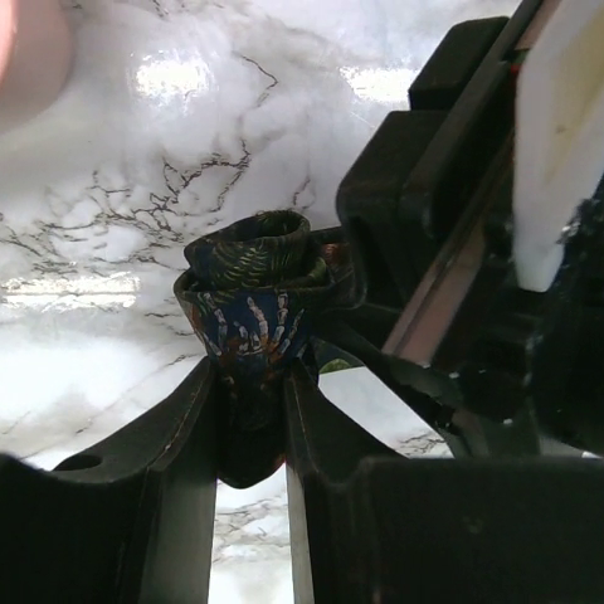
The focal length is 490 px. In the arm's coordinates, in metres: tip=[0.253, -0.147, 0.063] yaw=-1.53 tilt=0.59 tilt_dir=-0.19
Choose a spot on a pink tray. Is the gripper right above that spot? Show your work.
Pink tray: at (1, 81)
Going straight down, the gripper lands at: (251, 370)
Gap right in the picture ≈ -0.048 m
Gap up in the picture ≈ 0.076 m
Picture right, in the arm's axes = (cos(yaw), sin(yaw)) = (cos(-1.53), sin(-1.53)) = (0.041, -0.999)
Picture up, in the arm's axes = (-sin(yaw), cos(yaw)) = (0.999, 0.041)
Move = gap right × picture right + gap up × picture up = -0.048 × (0.041, -0.999) + 0.076 × (0.999, 0.041) = (0.074, 0.051) m
Goal = tip + move = (0.253, -0.147) + (0.074, 0.051) = (0.327, -0.096) m
Length of the move = √(0.074² + 0.051²) = 0.090 m
Lined up (within 0.02 m)? 0.090 ≥ 0.02, so no
